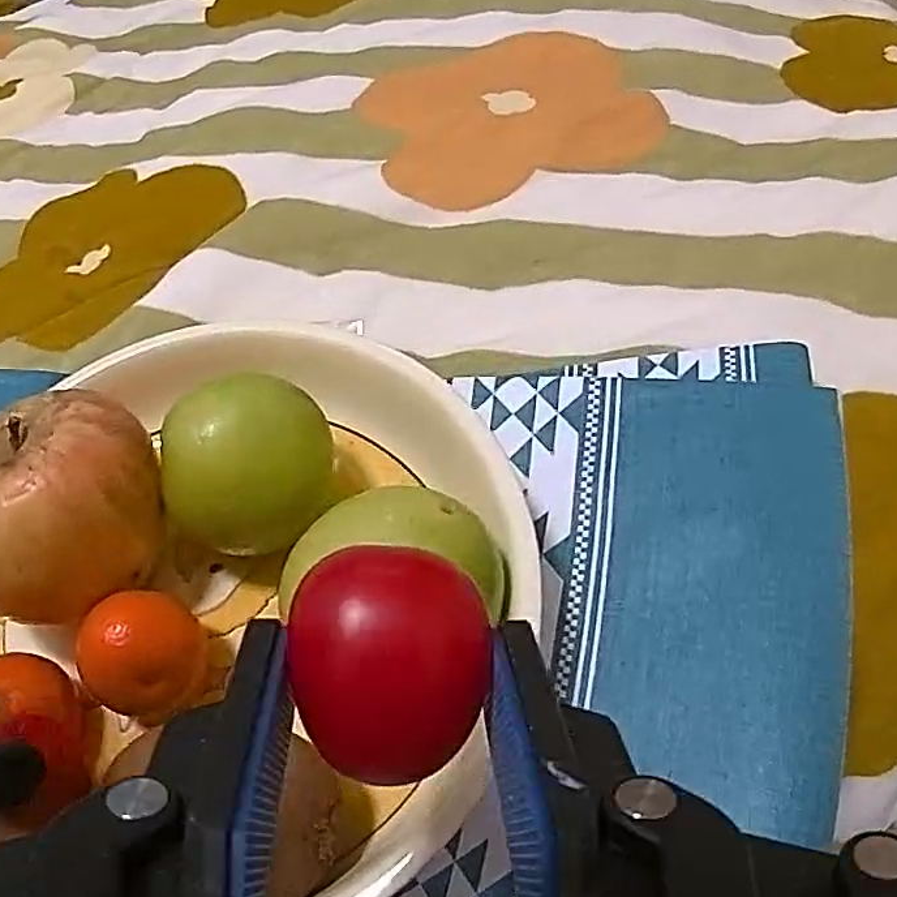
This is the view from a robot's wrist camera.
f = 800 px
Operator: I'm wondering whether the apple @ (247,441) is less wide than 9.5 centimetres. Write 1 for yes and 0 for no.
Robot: 1
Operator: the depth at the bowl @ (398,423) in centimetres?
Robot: 24.5 centimetres
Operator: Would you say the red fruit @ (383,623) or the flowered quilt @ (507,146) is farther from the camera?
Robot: The flowered quilt
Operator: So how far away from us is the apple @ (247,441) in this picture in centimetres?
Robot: 21.3 centimetres
